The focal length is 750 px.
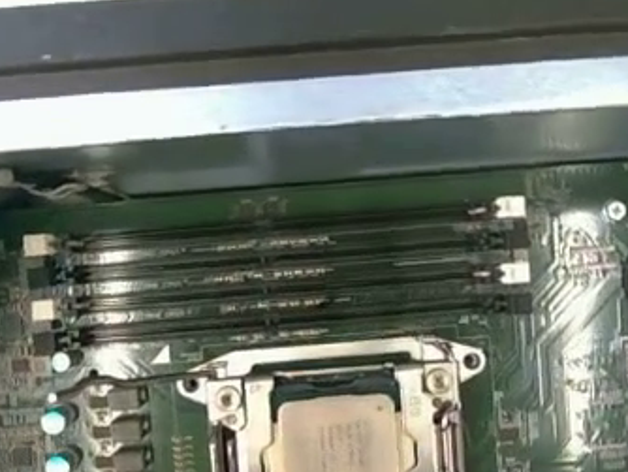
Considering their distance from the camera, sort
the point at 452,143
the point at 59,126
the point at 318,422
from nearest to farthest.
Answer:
1. the point at 59,126
2. the point at 452,143
3. the point at 318,422

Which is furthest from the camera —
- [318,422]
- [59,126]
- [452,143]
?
[318,422]

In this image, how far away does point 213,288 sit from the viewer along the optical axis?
0.246m

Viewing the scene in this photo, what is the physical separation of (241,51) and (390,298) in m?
0.158

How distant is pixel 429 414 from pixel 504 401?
28 mm

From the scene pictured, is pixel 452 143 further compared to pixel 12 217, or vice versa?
pixel 12 217

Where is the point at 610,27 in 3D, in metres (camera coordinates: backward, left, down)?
(-0.101, -0.039, -0.028)

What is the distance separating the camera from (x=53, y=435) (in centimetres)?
24.4

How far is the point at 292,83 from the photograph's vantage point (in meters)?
0.100

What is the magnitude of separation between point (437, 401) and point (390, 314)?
3.2cm

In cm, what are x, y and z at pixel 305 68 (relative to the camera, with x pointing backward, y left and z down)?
(-10.0, 0.1, -2.2)

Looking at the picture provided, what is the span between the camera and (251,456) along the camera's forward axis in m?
0.238

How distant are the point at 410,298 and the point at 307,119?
0.507ft

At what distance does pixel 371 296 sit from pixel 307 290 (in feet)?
0.070

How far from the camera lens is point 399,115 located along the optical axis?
0.101 m

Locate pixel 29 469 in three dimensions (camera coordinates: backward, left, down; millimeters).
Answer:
(-244, 95, 78)

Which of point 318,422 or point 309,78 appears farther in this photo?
point 318,422

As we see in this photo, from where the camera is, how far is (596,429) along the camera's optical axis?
0.815 feet

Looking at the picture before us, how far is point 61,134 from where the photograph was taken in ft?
0.327

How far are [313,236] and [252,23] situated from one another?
0.151 m

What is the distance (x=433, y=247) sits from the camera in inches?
9.74

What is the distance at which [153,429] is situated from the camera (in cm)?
24.5

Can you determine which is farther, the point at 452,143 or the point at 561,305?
the point at 561,305
